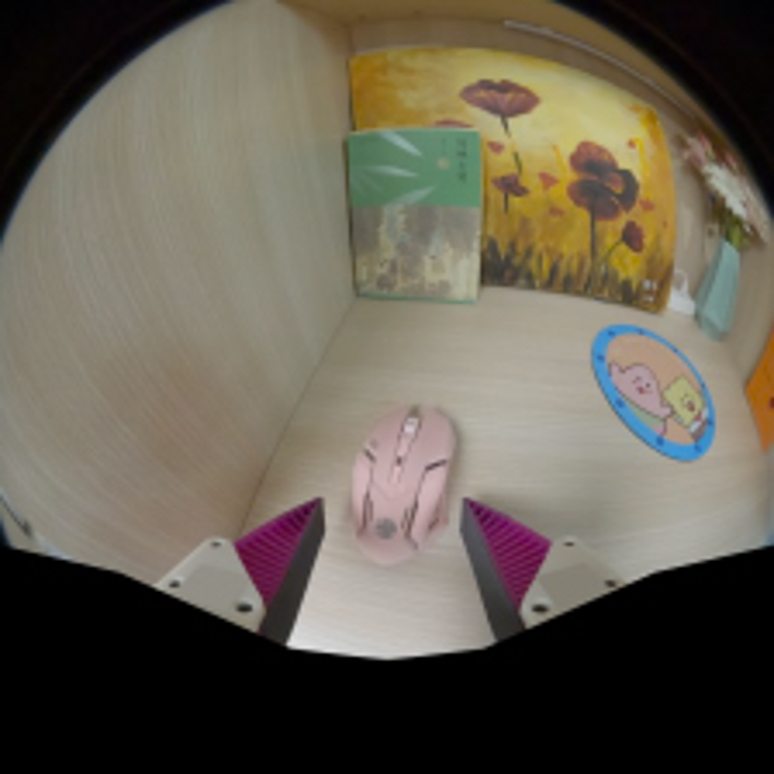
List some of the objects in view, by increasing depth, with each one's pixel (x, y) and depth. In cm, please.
1. pink computer mouse: [402, 468]; 18.8 cm
2. green book: [416, 198]; 31.5 cm

